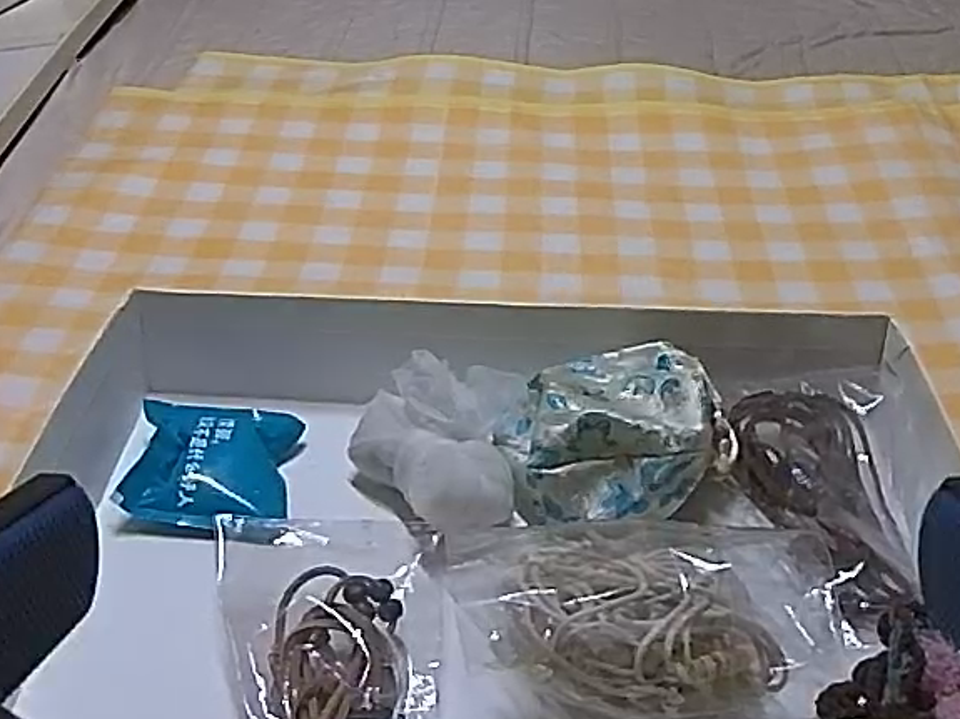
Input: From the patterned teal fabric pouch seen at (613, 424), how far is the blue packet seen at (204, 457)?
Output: Around 0.152 meters, point to point.
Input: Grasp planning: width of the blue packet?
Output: Just about 0.057 meters.
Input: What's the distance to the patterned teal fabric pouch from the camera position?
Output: Close to 0.427 meters.
